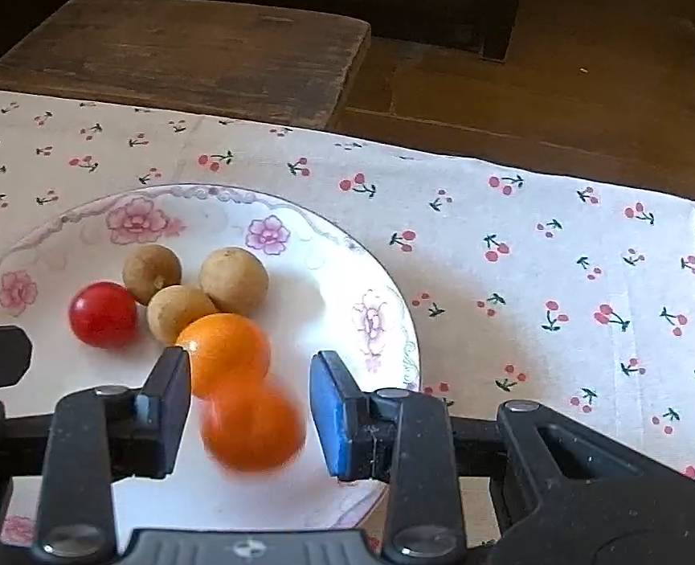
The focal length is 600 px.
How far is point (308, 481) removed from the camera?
7.94 inches

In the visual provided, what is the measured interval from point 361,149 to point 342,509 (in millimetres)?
208

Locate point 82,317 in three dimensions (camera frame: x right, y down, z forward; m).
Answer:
(-0.104, 0.015, 0.221)

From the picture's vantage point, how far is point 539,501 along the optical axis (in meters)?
0.068

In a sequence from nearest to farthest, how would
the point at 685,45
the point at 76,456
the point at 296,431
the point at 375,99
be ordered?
1. the point at 76,456
2. the point at 296,431
3. the point at 375,99
4. the point at 685,45

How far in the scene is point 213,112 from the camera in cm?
35.7

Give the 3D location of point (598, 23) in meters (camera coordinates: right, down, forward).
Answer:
(0.501, -0.475, 1.005)

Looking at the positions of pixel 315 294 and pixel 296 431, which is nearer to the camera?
pixel 296 431

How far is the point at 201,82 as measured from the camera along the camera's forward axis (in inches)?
14.79

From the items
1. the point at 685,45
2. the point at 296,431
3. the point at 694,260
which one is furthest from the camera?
the point at 685,45

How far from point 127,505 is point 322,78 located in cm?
29.4

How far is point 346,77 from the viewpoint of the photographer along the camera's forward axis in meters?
0.390

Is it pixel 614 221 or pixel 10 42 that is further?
pixel 10 42

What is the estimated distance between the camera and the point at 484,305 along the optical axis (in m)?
0.271

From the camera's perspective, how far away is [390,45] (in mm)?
885

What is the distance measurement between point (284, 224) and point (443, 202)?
0.093 meters

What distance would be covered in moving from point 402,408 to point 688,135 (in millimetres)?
935

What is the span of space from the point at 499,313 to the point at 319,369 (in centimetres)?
15.4

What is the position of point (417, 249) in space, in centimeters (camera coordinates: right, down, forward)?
(3.4, -1.6, 29.2)

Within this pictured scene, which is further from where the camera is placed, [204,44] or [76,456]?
[204,44]

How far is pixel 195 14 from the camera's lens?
438 millimetres

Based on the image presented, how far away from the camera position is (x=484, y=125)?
0.785 metres

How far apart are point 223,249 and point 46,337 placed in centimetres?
8.6
